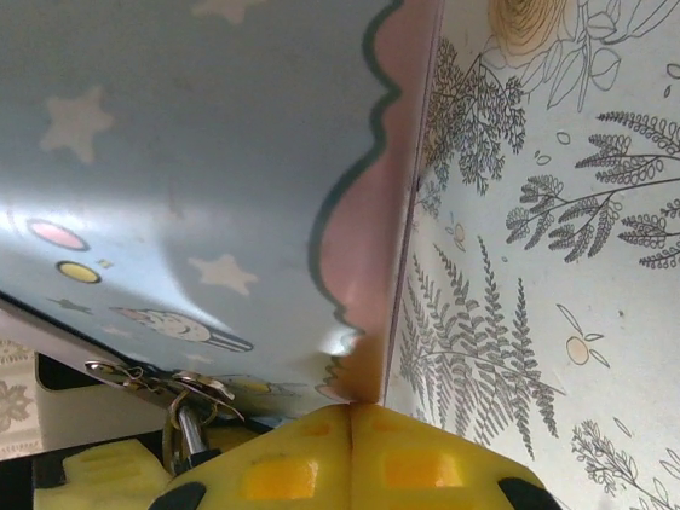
Prompt: Depth of pixel 560,288 from the viewer in centimeters? Just the number.
Response: 13.3

Prompt: How far from pixel 483,496 is pixel 491,47 in centimeters? Just the number.
Response: 13.8

Prompt: Need to know the nearer one: pixel 570,444 or pixel 494,393.
Response: pixel 570,444

